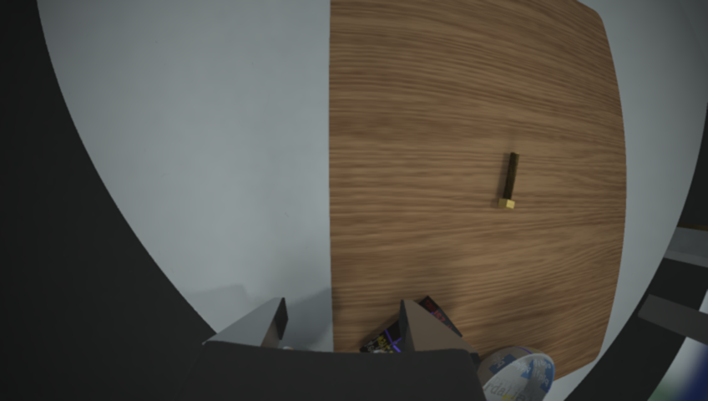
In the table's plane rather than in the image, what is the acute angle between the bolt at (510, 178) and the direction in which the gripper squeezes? 76 deg
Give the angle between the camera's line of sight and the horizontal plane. 82 deg
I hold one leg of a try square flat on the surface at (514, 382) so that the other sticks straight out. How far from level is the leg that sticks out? 90 deg
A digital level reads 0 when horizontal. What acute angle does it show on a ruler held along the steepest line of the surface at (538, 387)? 79 deg
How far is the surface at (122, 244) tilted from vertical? 90 deg
